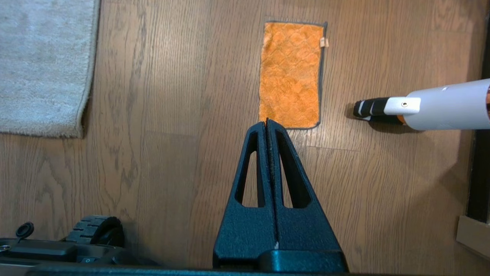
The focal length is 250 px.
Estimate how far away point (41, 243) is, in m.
0.39
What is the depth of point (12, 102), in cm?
58.6
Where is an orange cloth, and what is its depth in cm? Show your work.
Pixel: (291, 61)
Opposite edges: (288, 127), (294, 23)
Size in pixels = √((294 - 288)² + (127 - 23)²) = 104 px
Physical size ≈ 24.1 cm
Depth = focal length × physical size / size in pixels = 250 × 24.1 / 104 = 57.9 cm
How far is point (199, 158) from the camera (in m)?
0.58
